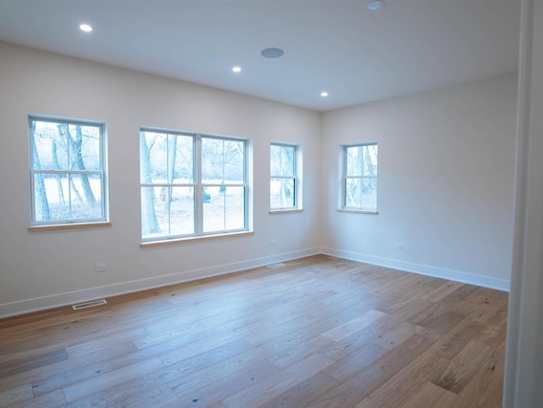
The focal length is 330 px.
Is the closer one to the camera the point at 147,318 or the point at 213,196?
the point at 147,318

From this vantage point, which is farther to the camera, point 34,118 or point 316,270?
point 316,270

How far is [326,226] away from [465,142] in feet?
8.79

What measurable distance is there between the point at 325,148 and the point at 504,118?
278 cm

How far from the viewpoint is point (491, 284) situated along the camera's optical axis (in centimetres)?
439

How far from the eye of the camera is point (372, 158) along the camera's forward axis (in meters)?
5.66

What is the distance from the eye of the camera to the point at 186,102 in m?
4.43

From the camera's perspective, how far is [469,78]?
4.34 meters

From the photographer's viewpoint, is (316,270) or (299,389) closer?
(299,389)

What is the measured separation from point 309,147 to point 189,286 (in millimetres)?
3316

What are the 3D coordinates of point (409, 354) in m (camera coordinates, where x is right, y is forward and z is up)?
(1.11, 2.67, -1.21)

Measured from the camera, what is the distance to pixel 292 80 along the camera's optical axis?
4.40m

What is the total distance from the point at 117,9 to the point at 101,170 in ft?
6.09

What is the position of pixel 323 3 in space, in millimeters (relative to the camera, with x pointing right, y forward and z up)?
(401, 2585, 1567)

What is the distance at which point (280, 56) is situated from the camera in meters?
3.59

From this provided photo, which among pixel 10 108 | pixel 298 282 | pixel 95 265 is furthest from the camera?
pixel 298 282

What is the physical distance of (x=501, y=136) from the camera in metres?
4.23

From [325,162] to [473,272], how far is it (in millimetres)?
2965

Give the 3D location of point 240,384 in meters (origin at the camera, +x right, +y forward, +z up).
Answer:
(-0.21, 2.25, -1.24)

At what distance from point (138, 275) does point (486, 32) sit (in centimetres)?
449

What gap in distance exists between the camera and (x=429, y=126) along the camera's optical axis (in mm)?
4852

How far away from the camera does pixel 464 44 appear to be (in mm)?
3315

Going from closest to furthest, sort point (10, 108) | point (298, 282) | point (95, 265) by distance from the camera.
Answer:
point (10, 108), point (95, 265), point (298, 282)
